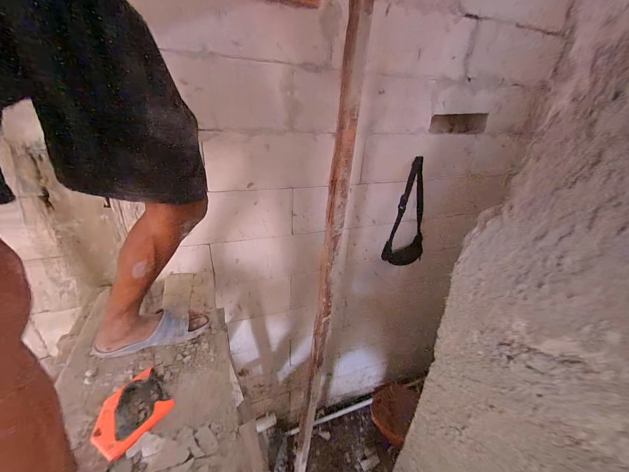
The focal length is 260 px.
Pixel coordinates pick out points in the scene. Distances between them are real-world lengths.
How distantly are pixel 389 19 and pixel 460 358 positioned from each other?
116.0 centimetres

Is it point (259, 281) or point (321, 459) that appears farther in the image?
point (321, 459)

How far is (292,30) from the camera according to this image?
2.763 ft

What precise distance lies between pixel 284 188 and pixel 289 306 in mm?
606

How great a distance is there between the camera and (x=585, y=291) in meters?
0.183

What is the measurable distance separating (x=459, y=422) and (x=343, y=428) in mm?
1721

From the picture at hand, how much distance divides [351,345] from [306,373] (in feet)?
1.027

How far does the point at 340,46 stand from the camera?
0.904 metres

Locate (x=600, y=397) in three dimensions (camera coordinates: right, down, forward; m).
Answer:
(0.199, 0.113, 0.184)

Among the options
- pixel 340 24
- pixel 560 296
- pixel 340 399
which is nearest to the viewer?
pixel 560 296

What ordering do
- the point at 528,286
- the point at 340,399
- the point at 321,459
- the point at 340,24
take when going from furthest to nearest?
the point at 340,399 > the point at 321,459 > the point at 340,24 > the point at 528,286

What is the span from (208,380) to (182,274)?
1.659 ft

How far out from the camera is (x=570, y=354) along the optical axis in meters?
0.199

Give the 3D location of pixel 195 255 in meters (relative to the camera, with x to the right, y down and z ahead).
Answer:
(-0.465, 0.076, 1.037)

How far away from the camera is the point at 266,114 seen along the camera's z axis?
3.021ft

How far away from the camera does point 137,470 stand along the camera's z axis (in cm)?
47.8

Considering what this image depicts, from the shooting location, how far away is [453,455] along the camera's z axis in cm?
32.4

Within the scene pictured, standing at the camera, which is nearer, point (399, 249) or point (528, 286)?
point (528, 286)

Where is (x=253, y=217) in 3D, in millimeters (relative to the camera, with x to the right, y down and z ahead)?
(-240, -73, 1045)

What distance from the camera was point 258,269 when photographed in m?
1.169

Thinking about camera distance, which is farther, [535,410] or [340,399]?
[340,399]

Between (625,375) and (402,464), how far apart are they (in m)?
0.391

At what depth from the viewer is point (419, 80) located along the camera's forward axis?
3.649 ft
